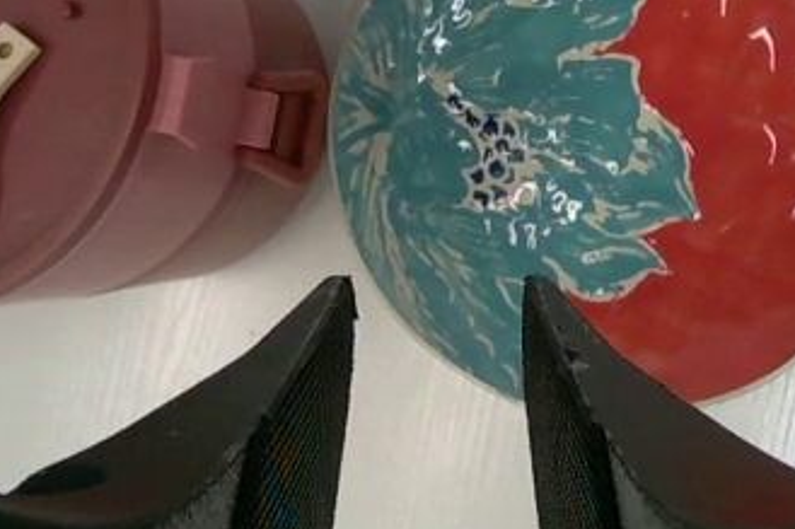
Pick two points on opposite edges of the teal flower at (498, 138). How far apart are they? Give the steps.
Real size ≈ 12.5 cm
Edge pixels: (337, 169), (653, 109)
Apparent size = √((653 - 337)² + (169 - 109)²) = 322 px
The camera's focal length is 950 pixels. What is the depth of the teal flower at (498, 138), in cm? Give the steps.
Depth = focal length · real size / apparent size = 950 · 12.5 / 322 = 36.9 cm
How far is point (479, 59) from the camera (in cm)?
38.0
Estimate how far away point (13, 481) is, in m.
0.421
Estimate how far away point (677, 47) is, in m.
0.365
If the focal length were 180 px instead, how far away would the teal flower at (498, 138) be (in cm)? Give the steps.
Depth = focal length · real size / apparent size = 180 · 12.5 / 322 = 7.0 cm
